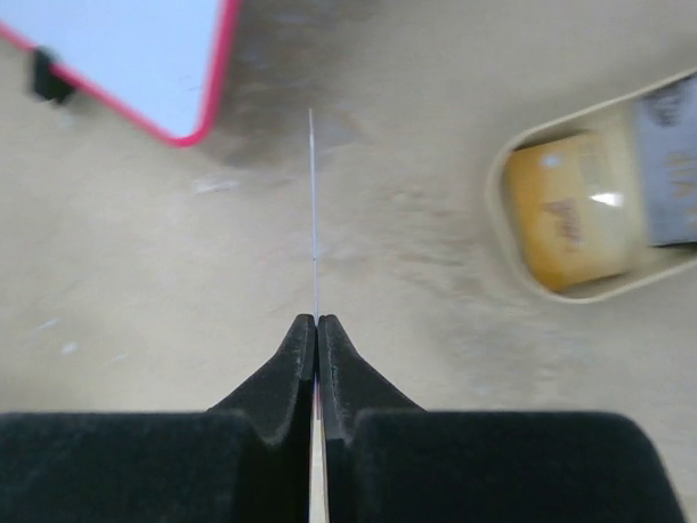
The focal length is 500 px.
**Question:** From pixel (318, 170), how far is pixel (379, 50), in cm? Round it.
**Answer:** Just about 9 centimeters.

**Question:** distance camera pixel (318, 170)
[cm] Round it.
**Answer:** Maybe 32 centimeters.

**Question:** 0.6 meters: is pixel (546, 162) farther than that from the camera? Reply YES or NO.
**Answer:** NO

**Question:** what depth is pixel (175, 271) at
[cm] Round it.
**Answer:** Roughly 33 centimeters from the viewpoint.

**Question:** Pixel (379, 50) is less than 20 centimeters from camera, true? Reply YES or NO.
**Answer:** NO

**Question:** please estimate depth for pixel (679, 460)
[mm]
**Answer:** It's about 315 millimeters away.

